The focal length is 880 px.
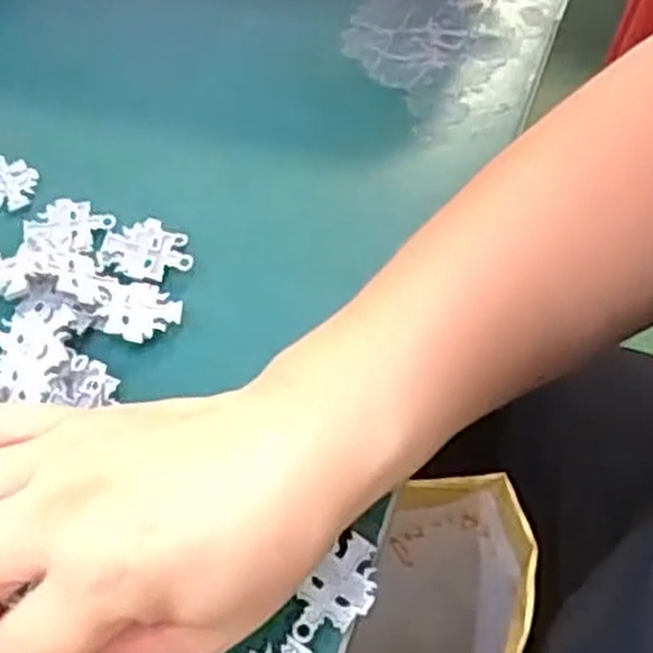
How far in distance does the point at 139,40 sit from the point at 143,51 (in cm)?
1.2

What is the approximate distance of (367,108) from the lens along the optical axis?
0.43 metres

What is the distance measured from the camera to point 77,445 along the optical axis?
0.809 ft

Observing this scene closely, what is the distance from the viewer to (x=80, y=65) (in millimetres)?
445

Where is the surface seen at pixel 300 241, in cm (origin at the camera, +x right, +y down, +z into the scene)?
(-1.2, -3.7, 37.7)

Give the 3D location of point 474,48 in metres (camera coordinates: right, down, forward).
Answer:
(0.077, -0.145, 0.455)

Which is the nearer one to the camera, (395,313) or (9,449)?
(9,449)

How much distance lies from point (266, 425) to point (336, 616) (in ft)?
0.24

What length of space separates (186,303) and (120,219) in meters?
0.06

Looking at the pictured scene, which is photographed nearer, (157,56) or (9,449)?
(9,449)

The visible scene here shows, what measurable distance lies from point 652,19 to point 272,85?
4.458 feet

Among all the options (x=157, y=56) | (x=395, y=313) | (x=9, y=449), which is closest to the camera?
(x=9, y=449)

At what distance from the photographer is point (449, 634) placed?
58.1 cm

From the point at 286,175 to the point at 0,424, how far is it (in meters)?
0.19

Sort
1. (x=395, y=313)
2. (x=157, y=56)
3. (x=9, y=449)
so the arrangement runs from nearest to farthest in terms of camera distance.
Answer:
(x=9, y=449) → (x=395, y=313) → (x=157, y=56)

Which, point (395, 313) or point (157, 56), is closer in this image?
point (395, 313)

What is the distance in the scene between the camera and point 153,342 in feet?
1.13

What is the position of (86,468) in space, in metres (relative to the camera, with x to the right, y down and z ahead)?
(-0.065, 0.038, 0.239)

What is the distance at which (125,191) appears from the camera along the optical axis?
39.5 cm

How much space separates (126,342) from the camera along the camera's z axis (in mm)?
344

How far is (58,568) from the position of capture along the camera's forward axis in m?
0.22

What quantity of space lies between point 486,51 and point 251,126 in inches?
5.17

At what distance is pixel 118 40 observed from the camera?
1.500 ft
